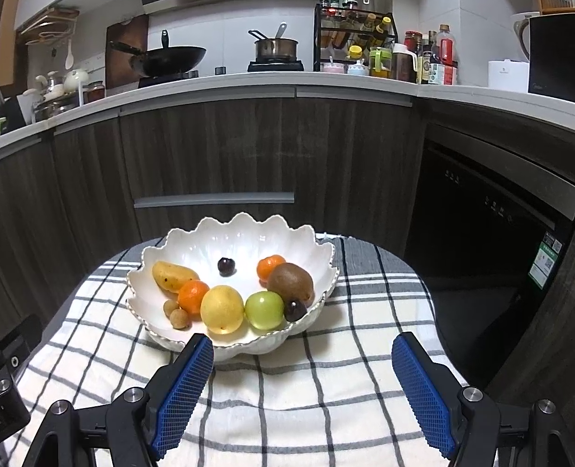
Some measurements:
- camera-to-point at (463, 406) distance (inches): 2.4
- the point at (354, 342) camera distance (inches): 12.8
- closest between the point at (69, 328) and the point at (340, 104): point at (69, 328)
